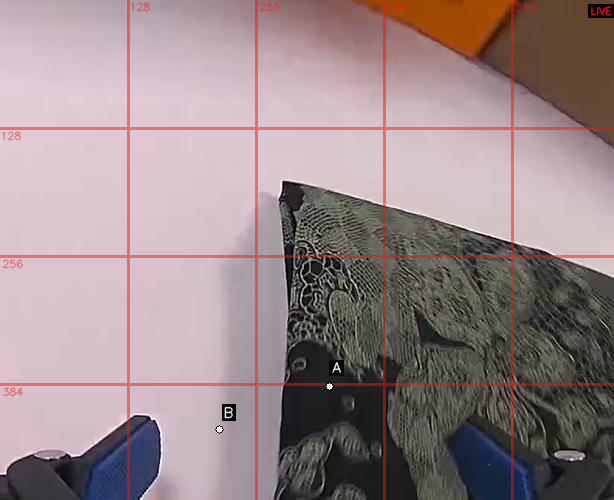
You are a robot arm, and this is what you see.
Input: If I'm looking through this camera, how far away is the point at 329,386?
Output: 18.0 cm
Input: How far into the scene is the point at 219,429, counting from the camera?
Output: 16.0 cm
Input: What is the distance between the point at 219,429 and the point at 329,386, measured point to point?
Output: 3.9 cm
